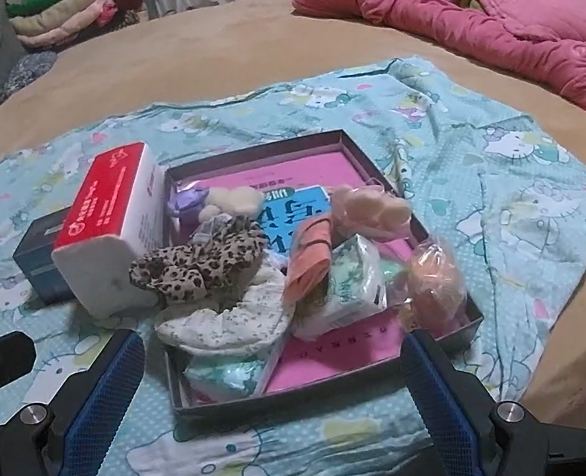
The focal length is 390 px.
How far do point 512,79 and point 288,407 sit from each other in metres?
0.705

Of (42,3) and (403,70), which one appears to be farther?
(42,3)

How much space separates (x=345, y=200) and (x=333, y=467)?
0.190m

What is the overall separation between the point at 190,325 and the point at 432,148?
364 millimetres

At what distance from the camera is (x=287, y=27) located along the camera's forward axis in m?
1.015

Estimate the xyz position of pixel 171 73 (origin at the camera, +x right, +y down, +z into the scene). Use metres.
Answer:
(-0.284, -0.388, 0.820)

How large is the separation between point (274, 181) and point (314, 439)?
0.290m

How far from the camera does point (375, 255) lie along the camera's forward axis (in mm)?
259

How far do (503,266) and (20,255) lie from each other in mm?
460

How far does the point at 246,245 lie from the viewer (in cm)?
27.4

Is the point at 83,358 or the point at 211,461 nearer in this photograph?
the point at 211,461

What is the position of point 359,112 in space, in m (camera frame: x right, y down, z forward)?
(0.102, -0.190, 0.558)

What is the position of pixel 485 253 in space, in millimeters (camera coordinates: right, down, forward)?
(178, 15, 325)

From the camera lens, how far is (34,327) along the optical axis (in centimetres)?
31.9

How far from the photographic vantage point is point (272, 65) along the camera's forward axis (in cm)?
76.3

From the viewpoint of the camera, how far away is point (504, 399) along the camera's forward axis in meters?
0.235

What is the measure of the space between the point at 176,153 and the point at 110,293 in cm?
28.2

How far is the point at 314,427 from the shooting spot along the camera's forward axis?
23.5 cm

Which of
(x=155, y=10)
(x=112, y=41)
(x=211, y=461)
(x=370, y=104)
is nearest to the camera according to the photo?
(x=211, y=461)

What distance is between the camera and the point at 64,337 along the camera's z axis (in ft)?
1.021

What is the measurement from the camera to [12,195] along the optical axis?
52.7 centimetres

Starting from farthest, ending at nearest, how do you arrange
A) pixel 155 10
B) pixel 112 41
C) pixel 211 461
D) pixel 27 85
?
pixel 155 10
pixel 112 41
pixel 27 85
pixel 211 461

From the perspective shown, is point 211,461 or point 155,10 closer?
point 211,461
